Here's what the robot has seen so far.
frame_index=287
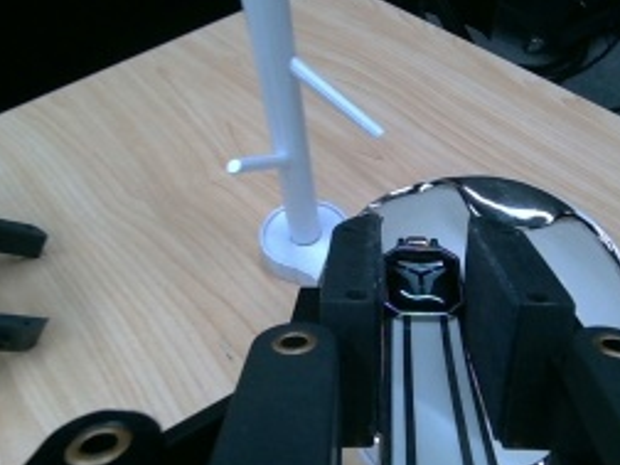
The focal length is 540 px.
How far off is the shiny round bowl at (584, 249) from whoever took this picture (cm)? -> 21.2 cm
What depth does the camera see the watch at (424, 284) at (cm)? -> 11.2 cm
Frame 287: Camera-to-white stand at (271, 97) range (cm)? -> 26.4 cm
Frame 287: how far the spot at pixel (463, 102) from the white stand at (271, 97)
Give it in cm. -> 23.4 cm
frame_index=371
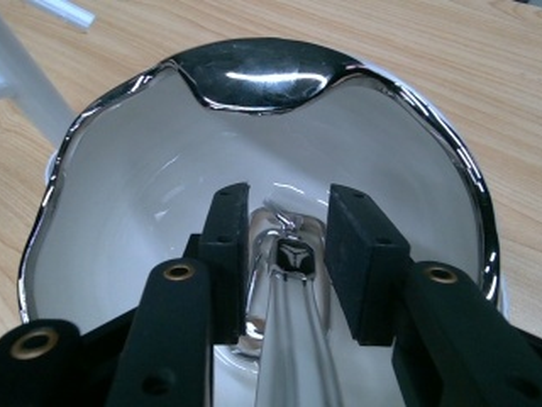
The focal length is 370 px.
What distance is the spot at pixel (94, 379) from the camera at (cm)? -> 6.0 cm
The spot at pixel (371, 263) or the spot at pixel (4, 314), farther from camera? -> the spot at pixel (4, 314)
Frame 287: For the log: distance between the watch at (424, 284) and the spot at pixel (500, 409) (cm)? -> 3.9 cm
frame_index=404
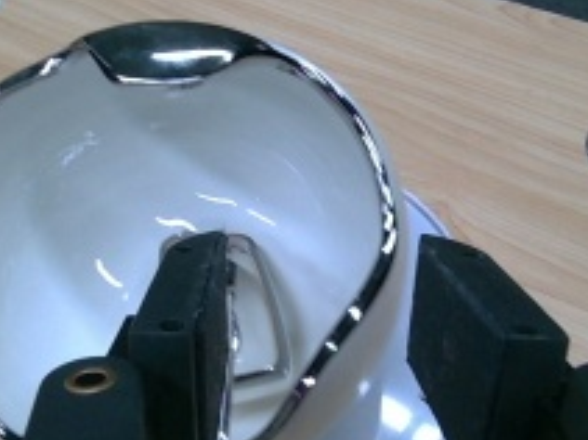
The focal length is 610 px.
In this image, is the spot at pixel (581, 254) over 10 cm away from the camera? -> yes
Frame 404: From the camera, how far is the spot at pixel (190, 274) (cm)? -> 9.1 cm
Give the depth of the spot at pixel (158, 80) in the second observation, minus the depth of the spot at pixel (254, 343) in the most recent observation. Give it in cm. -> -8.6 cm
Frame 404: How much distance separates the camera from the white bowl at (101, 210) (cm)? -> 22.1 cm
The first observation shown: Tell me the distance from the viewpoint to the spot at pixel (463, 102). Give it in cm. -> 44.1 cm
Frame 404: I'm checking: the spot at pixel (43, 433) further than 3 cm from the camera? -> yes
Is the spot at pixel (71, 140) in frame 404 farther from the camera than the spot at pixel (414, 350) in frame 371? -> yes
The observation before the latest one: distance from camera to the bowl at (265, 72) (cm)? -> 9.2 cm
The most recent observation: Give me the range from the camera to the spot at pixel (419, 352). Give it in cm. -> 10.3 cm
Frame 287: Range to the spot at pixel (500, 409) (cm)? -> 7.7 cm
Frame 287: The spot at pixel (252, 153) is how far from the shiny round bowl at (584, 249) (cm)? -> 27.7 cm
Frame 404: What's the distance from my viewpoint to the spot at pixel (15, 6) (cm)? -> 39.7 cm
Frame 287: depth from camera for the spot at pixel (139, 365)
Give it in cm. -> 31.8 cm
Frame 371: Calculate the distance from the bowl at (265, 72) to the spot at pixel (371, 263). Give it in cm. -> 5.3 cm
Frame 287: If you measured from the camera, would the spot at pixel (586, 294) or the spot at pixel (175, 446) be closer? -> the spot at pixel (175, 446)
